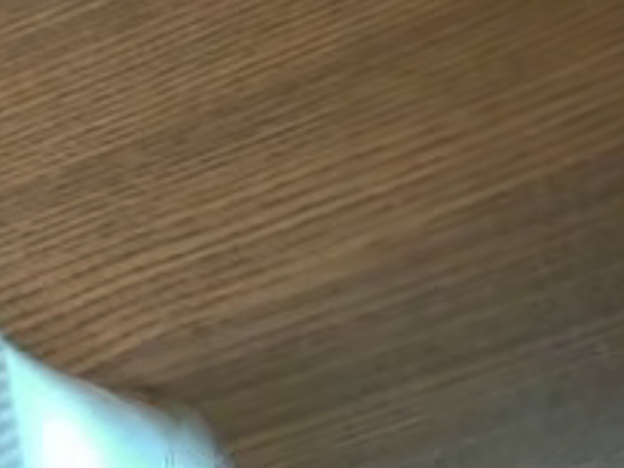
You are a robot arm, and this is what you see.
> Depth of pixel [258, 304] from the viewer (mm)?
260 millimetres
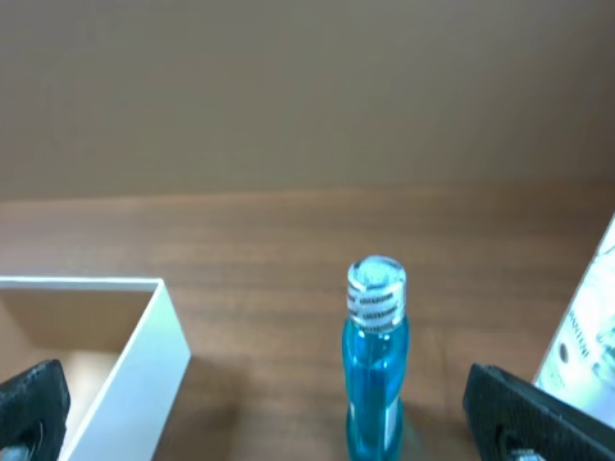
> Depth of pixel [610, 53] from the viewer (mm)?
521 millimetres
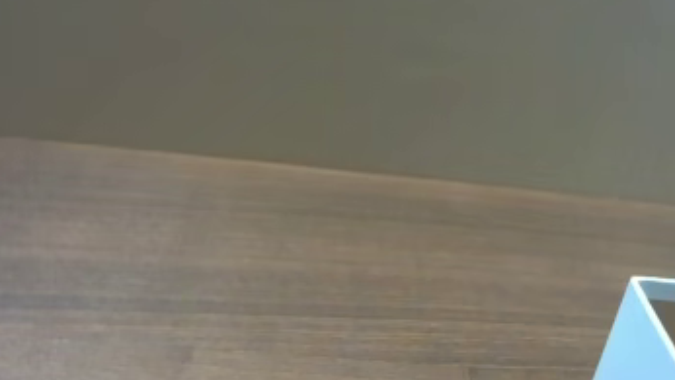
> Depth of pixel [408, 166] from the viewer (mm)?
621 millimetres
